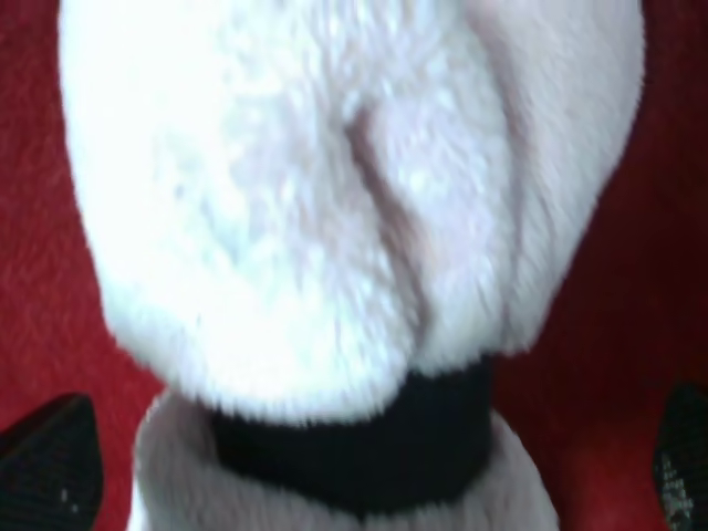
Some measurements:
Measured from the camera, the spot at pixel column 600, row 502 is 7 in away.
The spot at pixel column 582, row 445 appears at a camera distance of 7 in.
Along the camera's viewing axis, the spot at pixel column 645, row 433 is 7 in out.
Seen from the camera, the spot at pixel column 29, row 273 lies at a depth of 7 in.
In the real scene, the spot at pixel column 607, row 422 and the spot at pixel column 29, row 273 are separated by 6 in, point to point.
